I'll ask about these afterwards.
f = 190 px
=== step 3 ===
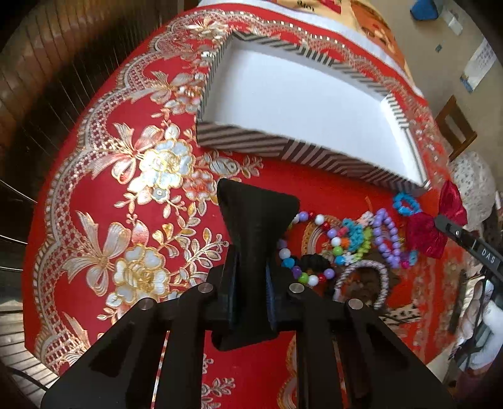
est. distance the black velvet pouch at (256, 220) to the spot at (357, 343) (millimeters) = 86
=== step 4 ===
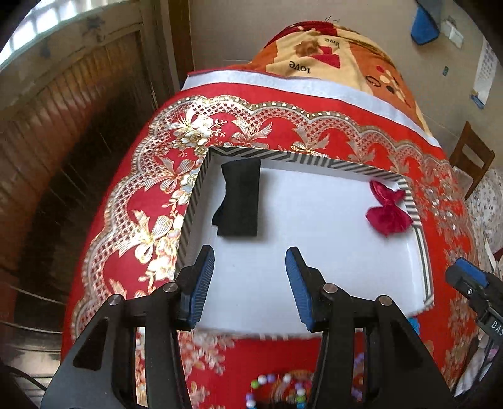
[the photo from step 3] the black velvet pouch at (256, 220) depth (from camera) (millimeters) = 116
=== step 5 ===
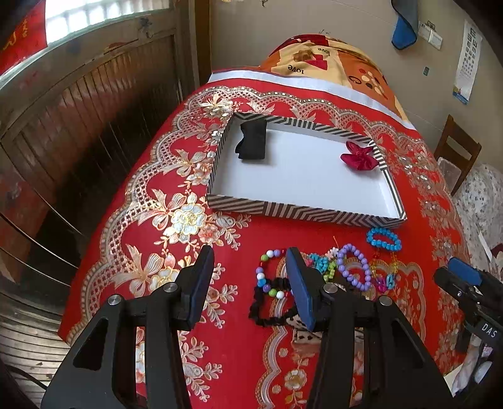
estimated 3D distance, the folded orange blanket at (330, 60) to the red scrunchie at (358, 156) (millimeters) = 453
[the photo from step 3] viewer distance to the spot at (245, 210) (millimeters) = 119
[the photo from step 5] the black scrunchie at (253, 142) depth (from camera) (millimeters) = 326
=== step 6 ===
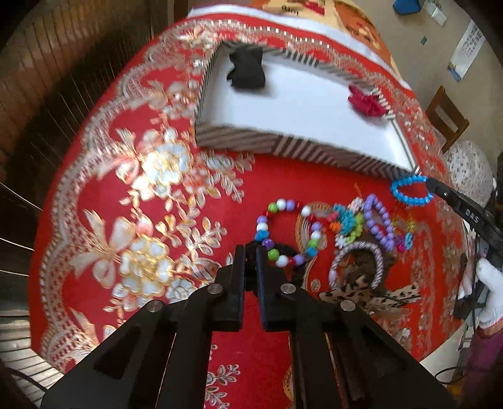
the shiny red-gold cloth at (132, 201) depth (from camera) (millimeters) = 159
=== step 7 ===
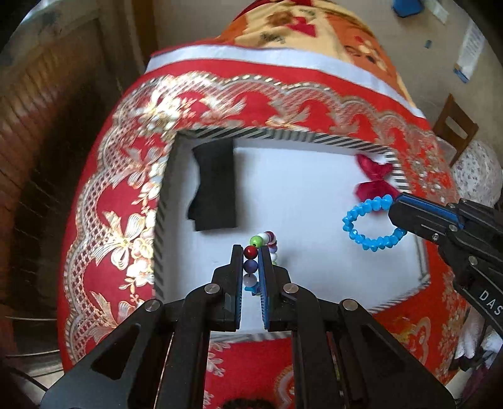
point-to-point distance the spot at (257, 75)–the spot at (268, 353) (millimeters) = 394
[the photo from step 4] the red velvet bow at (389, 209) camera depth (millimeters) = 232
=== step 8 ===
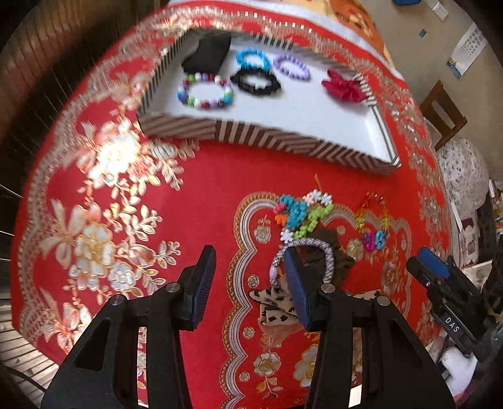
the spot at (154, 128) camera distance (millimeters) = 161
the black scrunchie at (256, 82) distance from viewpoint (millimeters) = 230
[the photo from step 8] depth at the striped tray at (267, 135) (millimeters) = 174
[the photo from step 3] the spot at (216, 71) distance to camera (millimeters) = 186
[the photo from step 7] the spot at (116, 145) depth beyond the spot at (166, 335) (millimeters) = 178
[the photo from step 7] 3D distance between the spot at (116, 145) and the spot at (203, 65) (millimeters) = 204
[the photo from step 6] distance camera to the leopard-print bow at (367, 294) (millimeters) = 122
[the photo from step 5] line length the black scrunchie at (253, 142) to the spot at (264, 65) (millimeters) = 425
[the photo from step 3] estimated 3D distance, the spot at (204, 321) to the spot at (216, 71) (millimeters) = 236
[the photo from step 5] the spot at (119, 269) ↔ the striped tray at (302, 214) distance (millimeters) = 271
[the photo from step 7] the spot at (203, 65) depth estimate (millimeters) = 273
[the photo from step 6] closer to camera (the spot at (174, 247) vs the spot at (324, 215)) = spot at (174, 247)
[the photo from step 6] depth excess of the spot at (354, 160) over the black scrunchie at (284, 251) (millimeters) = 34
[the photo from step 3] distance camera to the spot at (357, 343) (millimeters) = 48
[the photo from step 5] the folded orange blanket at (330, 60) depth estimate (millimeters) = 504
